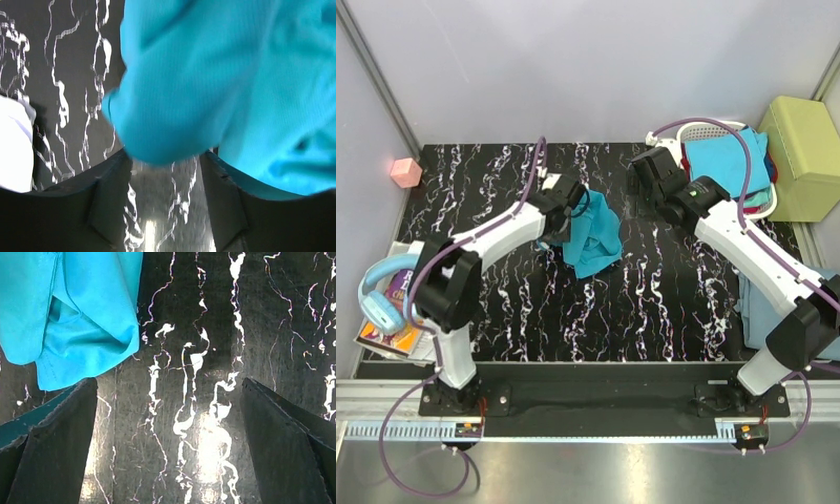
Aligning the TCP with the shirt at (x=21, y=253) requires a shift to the left.
